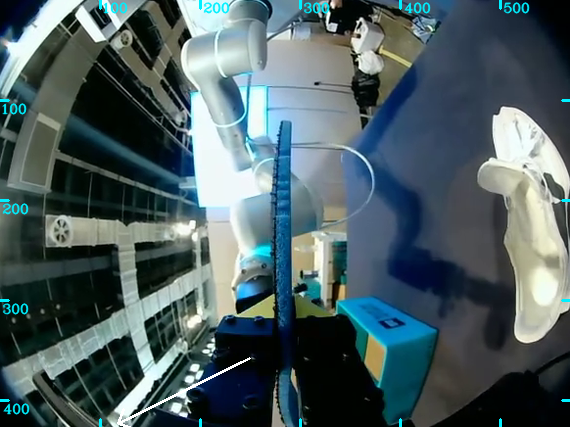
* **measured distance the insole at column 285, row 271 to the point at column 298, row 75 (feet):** 8.7
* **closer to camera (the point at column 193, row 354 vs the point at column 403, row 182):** point at column 403, row 182
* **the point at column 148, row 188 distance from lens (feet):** 13.9
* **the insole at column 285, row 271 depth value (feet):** 0.3
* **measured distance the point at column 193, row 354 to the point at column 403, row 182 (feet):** 22.9
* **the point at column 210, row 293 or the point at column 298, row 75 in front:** point at column 298, row 75
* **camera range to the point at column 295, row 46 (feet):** 6.8
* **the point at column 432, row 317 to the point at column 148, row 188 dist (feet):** 17.8
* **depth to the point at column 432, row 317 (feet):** 1.1
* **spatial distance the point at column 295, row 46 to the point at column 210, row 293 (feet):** 22.1
